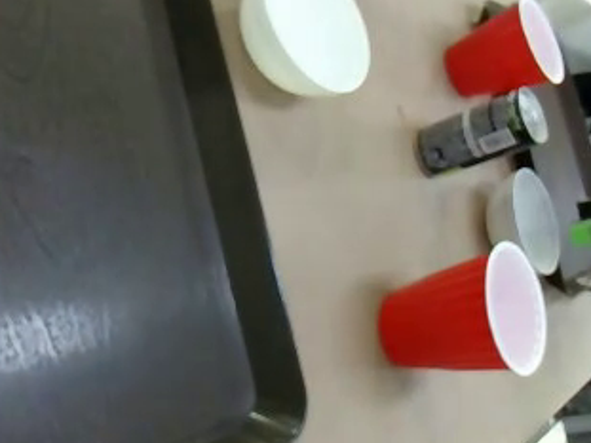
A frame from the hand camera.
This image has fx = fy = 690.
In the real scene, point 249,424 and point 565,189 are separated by 603 mm, point to point.
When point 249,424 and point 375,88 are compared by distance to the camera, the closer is point 249,424.
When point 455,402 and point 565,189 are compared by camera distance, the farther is point 565,189.
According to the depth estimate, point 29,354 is 324 mm from the camera.
